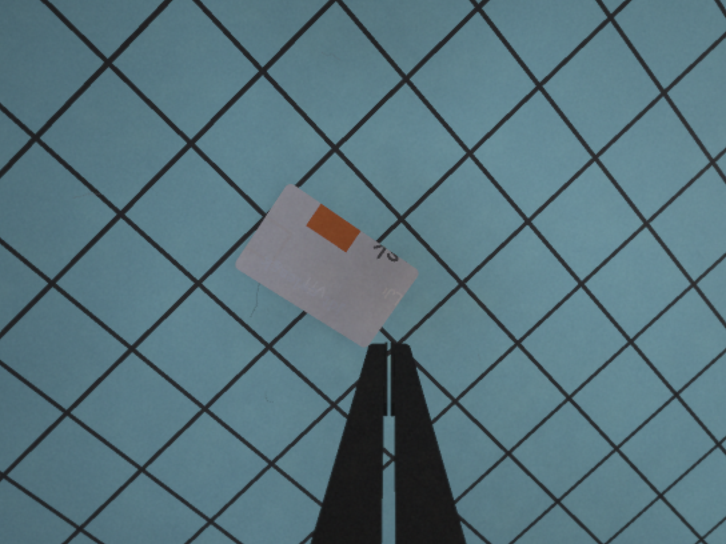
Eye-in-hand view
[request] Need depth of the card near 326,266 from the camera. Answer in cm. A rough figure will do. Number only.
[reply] 22
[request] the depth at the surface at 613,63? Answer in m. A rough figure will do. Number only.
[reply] 0.20
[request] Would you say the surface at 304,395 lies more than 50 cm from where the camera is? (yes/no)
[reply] no
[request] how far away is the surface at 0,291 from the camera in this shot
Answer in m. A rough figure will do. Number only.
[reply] 0.21
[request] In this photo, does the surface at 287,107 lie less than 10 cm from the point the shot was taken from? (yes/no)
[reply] no
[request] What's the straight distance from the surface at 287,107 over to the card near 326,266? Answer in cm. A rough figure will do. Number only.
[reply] 8
